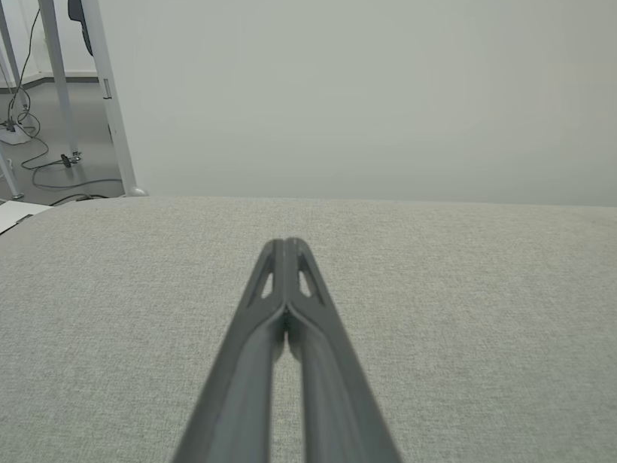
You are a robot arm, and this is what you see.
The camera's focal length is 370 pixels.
Measured from the camera, point x=18, y=354 is 0.242 m away.
Point x=8, y=274 sits 0.318 m from the camera.
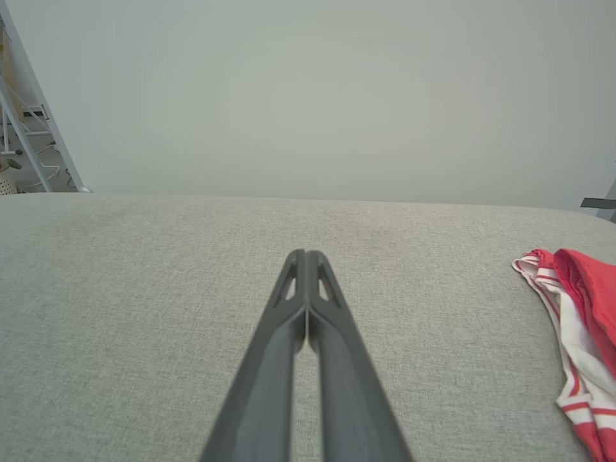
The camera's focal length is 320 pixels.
Measured from the camera, point x=394, y=276 is 0.307 m away.
Point x=461, y=64 sits 0.511 m from the camera.
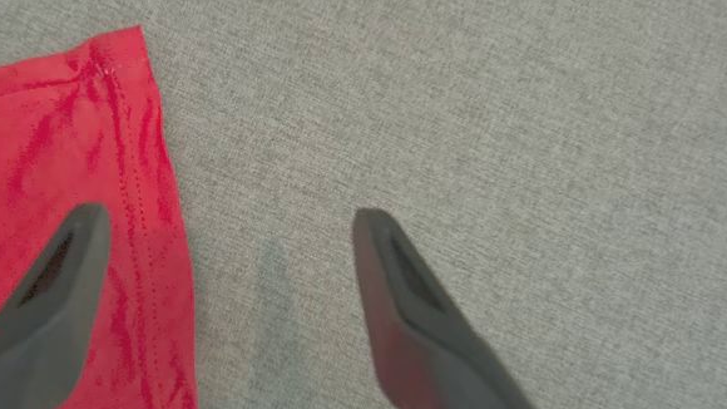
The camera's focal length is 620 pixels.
Measured from the camera, point x=5, y=93 is 0.179 m away.
Point x=611, y=393 sits 0.230 m from the camera.
